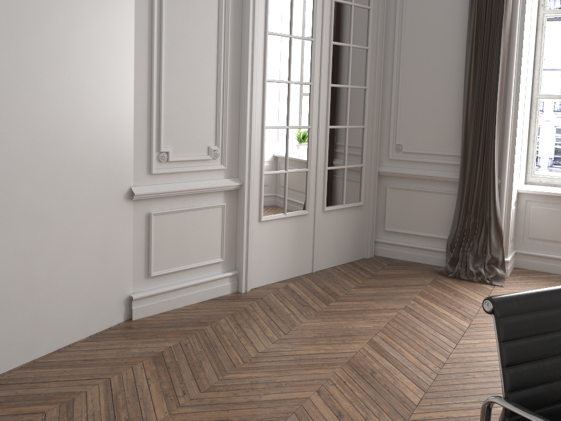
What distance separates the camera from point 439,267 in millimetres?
4927

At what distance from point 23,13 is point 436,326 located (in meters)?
2.91

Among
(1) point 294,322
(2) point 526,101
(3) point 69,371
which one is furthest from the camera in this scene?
(2) point 526,101

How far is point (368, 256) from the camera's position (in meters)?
5.14

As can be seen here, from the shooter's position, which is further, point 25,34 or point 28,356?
point 28,356

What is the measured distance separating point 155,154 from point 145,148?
8cm

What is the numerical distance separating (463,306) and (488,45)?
2.06 meters

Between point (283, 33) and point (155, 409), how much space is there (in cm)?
265

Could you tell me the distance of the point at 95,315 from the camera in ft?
10.8

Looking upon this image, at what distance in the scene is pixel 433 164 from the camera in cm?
488

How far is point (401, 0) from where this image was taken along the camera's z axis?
479 centimetres

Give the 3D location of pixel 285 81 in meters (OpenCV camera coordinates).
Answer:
(0.04, -0.94, 4.08)

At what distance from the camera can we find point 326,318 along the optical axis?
3.67m

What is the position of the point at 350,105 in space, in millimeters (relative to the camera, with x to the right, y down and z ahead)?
(583, -876, 4668)

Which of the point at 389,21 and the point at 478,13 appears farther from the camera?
the point at 389,21

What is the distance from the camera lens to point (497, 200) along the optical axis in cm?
455

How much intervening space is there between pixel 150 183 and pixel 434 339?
1939 mm

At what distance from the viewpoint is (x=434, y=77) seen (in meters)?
4.75

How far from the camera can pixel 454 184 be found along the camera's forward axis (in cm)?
481

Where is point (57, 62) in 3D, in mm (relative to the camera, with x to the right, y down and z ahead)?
(-1132, -752, 2825)

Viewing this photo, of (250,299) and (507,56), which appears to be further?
(507,56)

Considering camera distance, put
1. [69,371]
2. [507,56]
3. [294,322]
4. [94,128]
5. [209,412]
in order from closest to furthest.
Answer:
[209,412]
[69,371]
[94,128]
[294,322]
[507,56]

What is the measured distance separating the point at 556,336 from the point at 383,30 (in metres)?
3.93
